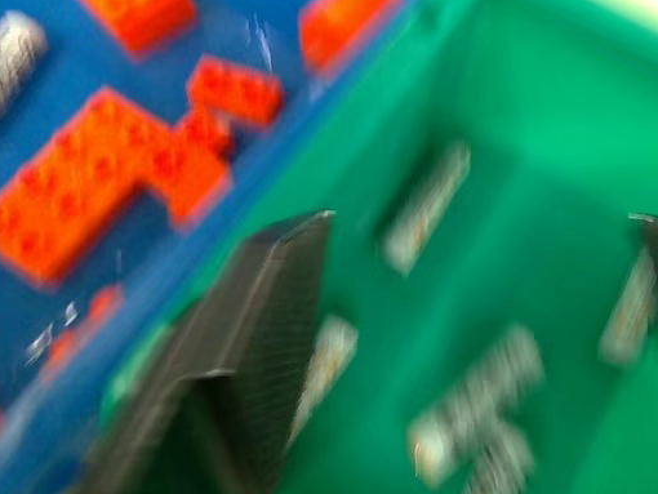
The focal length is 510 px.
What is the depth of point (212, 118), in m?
0.184
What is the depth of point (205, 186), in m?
0.170
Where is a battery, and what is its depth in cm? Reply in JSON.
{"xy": [452, 430], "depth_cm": 16.8}
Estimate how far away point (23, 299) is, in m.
0.162
